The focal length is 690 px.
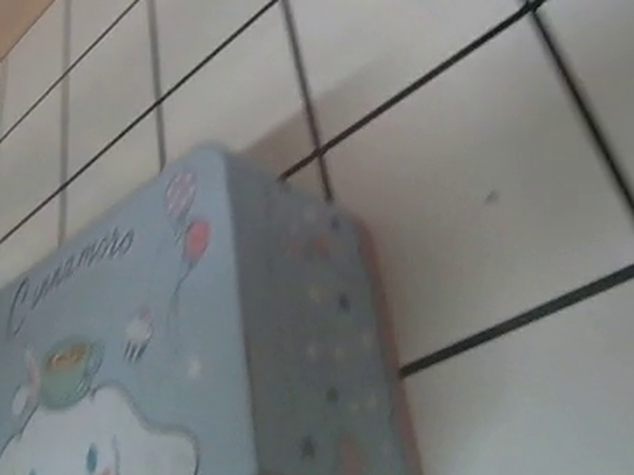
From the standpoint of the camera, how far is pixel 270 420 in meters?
0.171

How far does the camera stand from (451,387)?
217 millimetres

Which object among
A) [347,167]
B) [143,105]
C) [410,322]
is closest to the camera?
[410,322]

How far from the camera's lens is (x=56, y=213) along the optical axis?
432mm

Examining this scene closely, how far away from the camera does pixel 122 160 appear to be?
0.394 meters

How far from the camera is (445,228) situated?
0.235 meters

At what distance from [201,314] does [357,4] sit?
17.0cm

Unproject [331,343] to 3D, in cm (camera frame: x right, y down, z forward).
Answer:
(0.4, 3.1, 20.6)

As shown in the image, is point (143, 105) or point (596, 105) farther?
point (143, 105)

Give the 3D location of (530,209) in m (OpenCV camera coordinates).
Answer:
(0.066, -0.009, 0.215)

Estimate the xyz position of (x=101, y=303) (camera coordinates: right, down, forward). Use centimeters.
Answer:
(-7.0, 2.1, 22.3)

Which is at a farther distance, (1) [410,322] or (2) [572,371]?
(1) [410,322]

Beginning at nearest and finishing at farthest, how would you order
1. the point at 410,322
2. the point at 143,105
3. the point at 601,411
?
the point at 601,411, the point at 410,322, the point at 143,105

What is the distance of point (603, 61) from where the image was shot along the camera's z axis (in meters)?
0.212

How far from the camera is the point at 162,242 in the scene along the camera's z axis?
8.25 inches

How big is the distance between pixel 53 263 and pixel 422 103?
150 mm

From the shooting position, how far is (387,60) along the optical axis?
0.901 ft

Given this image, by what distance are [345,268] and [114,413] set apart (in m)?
0.085

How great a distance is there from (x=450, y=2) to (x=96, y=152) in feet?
0.814

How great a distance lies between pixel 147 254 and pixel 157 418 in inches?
2.01

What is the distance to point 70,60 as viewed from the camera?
1.595ft

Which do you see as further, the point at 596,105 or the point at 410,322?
the point at 410,322

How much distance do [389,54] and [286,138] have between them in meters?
0.059
